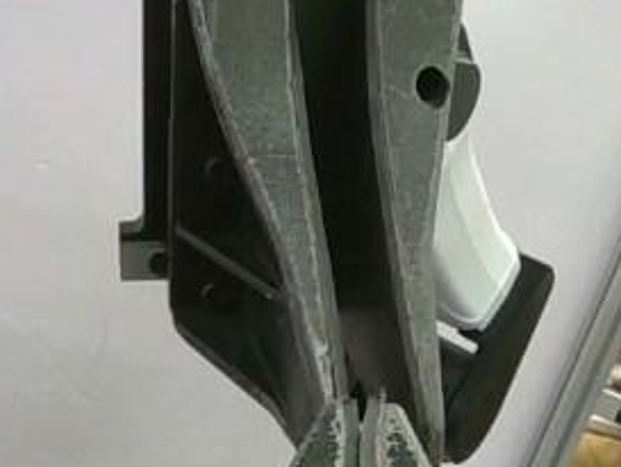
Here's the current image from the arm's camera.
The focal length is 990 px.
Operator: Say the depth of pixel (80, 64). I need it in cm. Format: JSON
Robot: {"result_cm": 78.8}
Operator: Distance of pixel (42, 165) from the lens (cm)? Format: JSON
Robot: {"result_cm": 80.2}
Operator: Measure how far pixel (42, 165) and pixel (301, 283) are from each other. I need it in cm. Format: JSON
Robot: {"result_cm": 65.5}
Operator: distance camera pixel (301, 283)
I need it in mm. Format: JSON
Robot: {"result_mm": 185}
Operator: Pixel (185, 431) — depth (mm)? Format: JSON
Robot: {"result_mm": 853}
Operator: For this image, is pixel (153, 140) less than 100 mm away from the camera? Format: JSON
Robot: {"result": false}
